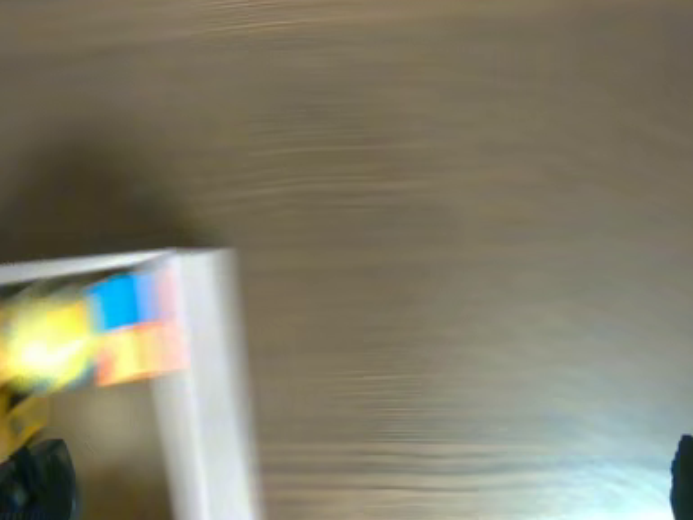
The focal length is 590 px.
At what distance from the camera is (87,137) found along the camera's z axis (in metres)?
0.343

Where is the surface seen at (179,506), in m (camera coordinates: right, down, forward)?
(-0.099, 0.146, 0.346)

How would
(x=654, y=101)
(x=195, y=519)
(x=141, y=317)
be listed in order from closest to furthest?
1. (x=195, y=519)
2. (x=141, y=317)
3. (x=654, y=101)

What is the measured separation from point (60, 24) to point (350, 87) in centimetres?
17.5

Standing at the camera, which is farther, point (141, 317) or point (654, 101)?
point (654, 101)

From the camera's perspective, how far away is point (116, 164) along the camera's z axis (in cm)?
34.3

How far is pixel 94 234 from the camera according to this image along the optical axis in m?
0.345

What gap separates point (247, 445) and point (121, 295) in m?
0.116

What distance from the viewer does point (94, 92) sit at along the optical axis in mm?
343

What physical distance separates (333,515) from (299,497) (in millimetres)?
23

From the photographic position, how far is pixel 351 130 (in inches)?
13.14

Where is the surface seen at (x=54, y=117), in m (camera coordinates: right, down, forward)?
(-0.171, -0.084, 0.345)

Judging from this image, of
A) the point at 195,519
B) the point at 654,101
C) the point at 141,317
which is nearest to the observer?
the point at 195,519

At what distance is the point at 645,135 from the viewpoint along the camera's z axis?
32.4cm

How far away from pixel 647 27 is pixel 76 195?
0.341 m

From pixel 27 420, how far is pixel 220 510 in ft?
0.479

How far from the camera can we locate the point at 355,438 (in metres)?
0.339

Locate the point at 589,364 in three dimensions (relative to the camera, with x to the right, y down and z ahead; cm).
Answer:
(13.9, 6.0, 32.9)

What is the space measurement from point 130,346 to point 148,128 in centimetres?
12.9

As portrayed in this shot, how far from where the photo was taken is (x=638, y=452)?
0.329 m

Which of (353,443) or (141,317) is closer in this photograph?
(141,317)

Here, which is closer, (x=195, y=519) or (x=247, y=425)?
(x=195, y=519)

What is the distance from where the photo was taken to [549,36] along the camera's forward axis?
32.6cm
